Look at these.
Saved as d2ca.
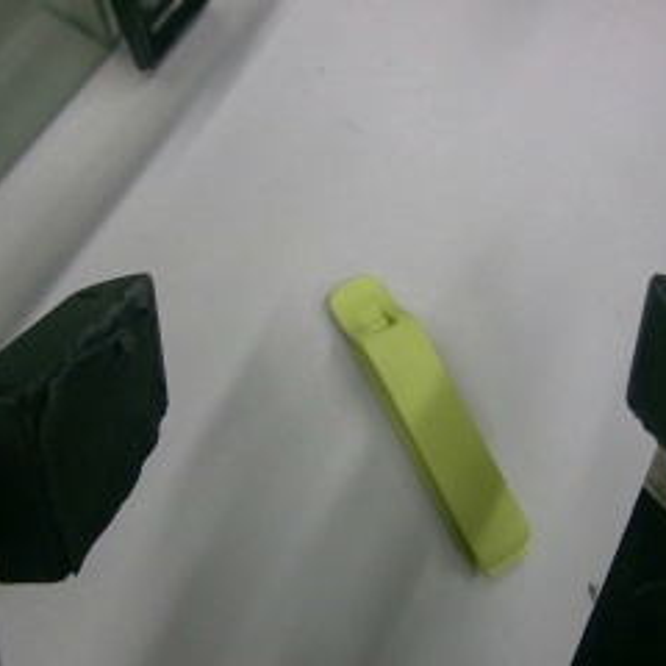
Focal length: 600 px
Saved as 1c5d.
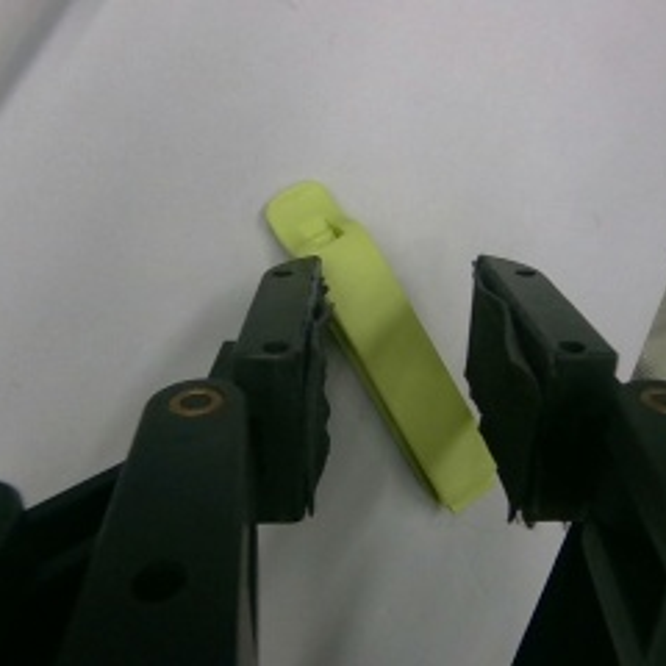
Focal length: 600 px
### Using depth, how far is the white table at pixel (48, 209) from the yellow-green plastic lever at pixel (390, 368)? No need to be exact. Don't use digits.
seven centimetres

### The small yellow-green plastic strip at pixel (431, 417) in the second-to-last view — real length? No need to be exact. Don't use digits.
seven centimetres

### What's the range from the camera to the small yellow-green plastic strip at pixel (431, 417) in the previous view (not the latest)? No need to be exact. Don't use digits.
twelve centimetres

